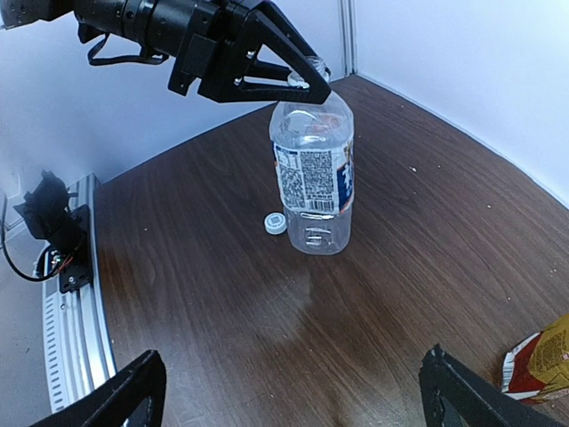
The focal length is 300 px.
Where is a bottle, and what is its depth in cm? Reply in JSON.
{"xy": [311, 135], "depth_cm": 21.7}
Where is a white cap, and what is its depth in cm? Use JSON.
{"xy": [276, 221], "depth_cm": 41.5}
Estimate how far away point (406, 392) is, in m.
0.25
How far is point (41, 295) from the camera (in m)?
0.38
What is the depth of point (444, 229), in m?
0.38
